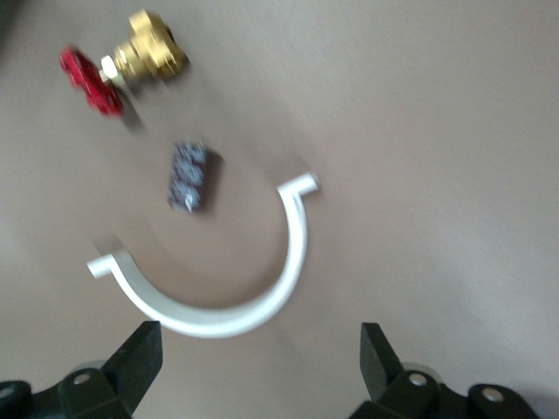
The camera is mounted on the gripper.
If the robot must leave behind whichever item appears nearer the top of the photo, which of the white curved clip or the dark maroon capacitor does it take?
the white curved clip

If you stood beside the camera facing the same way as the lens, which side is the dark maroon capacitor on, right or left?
left

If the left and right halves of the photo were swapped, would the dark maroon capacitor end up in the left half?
no

